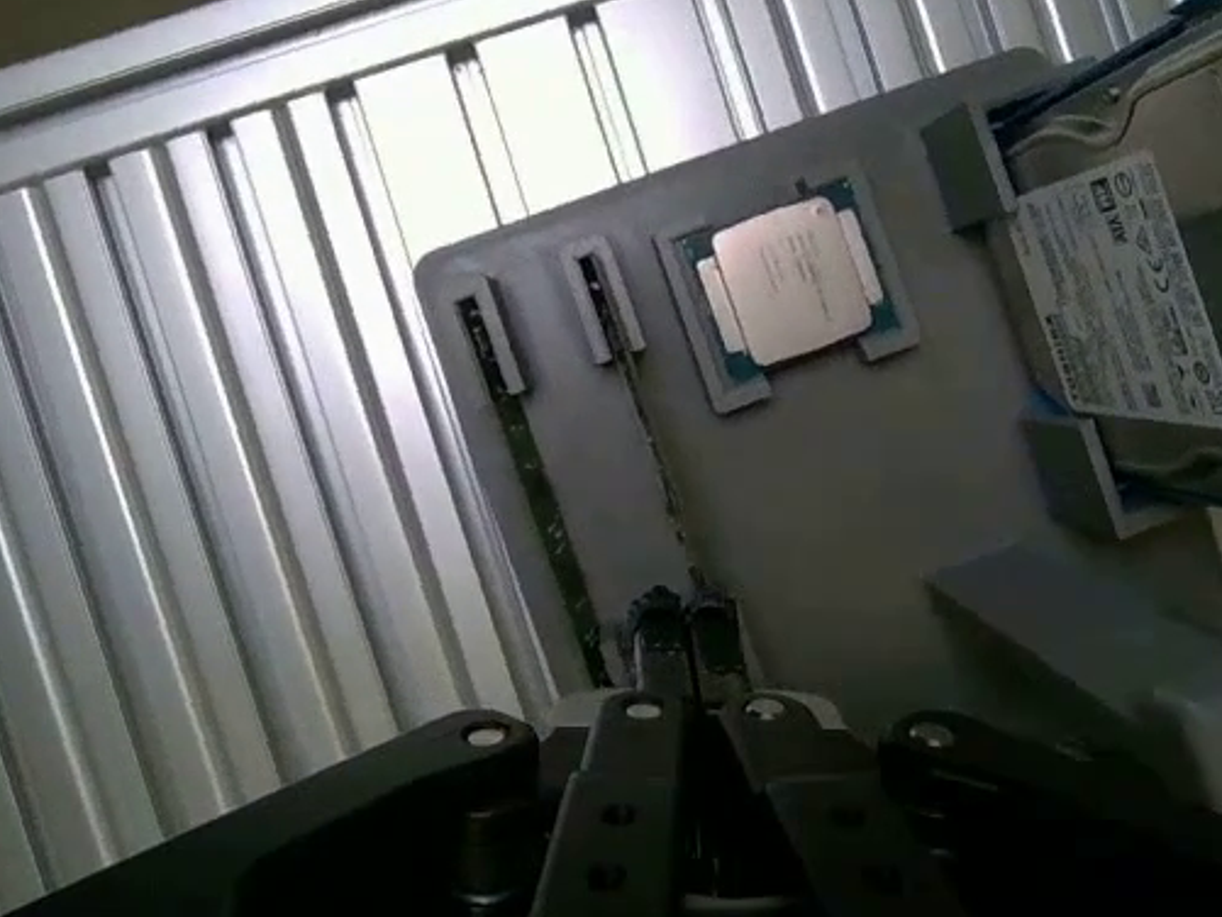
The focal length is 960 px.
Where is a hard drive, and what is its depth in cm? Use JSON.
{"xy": [1193, 279], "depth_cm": 19.5}
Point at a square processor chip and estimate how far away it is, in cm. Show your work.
Position in the image: (791, 279)
Opposite edges: (713, 310), (855, 259)
Span in pixels = sqrt((855 - 713)^2 + (310 - 259)^2) = 151 px
Actual span ≈ 4.4 cm
Depth = focal length * actual span / span in pixels = 960 * 4.4 / 151 = 28.0 cm
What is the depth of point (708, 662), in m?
0.135
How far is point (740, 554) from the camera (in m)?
0.291
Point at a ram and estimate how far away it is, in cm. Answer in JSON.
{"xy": [642, 415], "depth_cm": 28.8}
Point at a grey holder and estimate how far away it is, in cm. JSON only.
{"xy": [852, 501], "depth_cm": 29.2}
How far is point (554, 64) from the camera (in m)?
0.298
